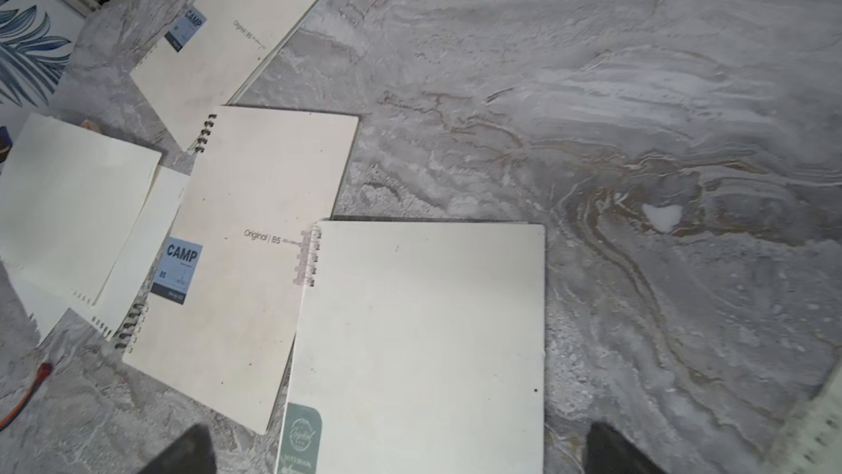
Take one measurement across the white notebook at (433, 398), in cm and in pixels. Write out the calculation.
True span ~ 19.0 cm
Opposite edges: (287, 397), (543, 400)
Apparent span = sqrt((543 - 287)**2 + (400 - 397)**2) = 256 px
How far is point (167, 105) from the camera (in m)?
0.469
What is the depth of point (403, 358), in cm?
27.7
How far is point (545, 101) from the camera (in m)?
0.299
